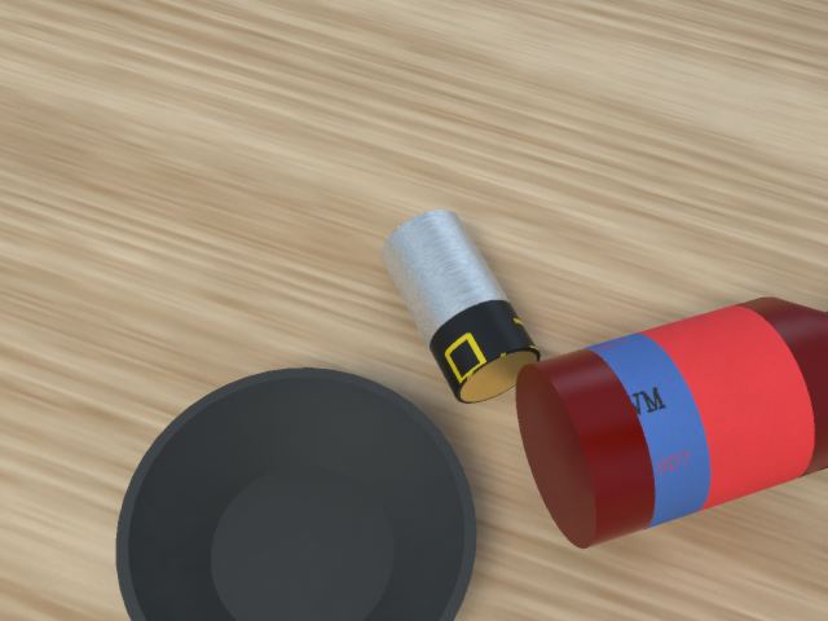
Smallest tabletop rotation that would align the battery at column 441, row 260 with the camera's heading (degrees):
29
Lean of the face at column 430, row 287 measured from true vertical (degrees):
51
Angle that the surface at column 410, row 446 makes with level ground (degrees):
51
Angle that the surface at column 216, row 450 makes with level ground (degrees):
49
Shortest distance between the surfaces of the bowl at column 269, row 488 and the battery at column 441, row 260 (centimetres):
1.8
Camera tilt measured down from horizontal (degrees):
59
